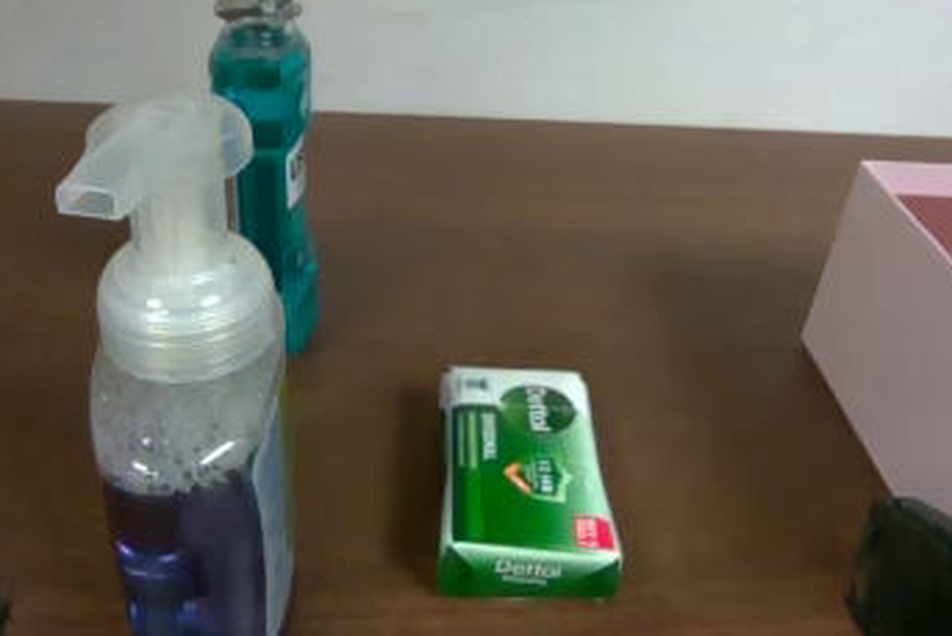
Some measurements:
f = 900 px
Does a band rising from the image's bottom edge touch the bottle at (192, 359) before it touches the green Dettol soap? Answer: No.
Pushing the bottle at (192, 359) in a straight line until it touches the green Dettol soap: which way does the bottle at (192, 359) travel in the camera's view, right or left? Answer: Right.
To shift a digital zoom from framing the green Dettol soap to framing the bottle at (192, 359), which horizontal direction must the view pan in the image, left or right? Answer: Left.
